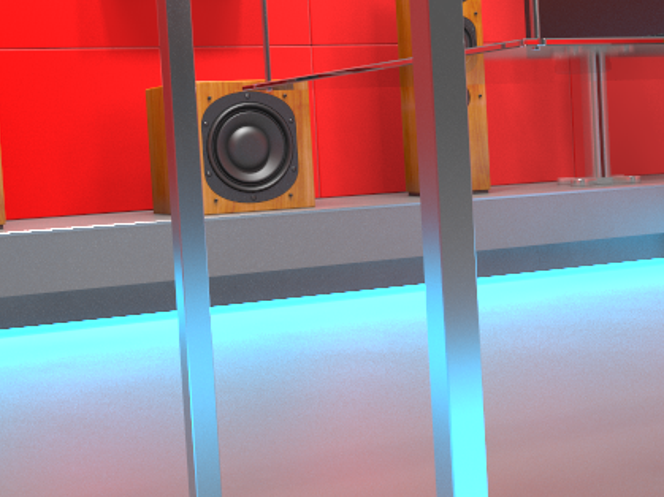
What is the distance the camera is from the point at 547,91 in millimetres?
4975

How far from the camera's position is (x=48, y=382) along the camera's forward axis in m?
2.75

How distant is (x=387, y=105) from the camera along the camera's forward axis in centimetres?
473

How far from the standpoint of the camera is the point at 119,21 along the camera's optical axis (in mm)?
4361

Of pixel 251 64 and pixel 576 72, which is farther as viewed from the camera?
pixel 251 64

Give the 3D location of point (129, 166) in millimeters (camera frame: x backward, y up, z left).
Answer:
(-4391, 250, 612)

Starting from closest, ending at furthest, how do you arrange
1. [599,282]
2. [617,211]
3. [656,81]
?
1. [599,282]
2. [617,211]
3. [656,81]

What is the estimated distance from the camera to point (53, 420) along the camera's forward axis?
2.34 m

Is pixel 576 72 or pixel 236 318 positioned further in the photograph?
pixel 236 318

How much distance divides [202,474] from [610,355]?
1.39 meters

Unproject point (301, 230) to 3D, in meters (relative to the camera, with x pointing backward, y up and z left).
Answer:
(-3.77, 0.05, 0.08)

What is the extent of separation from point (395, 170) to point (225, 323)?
1419mm

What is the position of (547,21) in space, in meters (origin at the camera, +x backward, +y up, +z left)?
(-1.30, 0.21, -0.20)

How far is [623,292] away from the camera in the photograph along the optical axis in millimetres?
3604

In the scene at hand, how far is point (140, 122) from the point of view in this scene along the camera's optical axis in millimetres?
4398

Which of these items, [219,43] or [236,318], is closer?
[236,318]

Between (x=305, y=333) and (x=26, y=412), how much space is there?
90cm

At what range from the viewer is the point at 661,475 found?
1668 millimetres

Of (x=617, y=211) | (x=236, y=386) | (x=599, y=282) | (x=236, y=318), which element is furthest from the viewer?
(x=617, y=211)

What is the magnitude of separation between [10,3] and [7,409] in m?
2.05

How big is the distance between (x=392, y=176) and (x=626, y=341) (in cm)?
207

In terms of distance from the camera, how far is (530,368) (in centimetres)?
252

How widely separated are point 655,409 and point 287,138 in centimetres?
203
